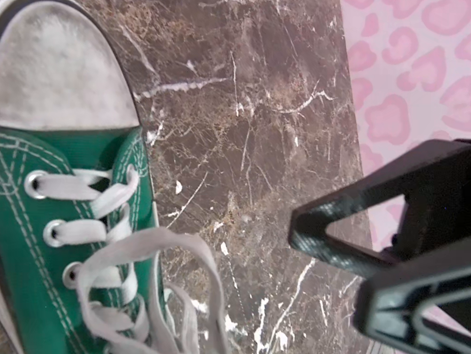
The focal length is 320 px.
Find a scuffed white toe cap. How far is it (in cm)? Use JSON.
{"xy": [57, 86], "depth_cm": 12.1}
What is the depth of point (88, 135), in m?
0.13
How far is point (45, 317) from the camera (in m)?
0.12
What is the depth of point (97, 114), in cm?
13.4
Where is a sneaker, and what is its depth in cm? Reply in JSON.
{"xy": [41, 155], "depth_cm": 11.5}
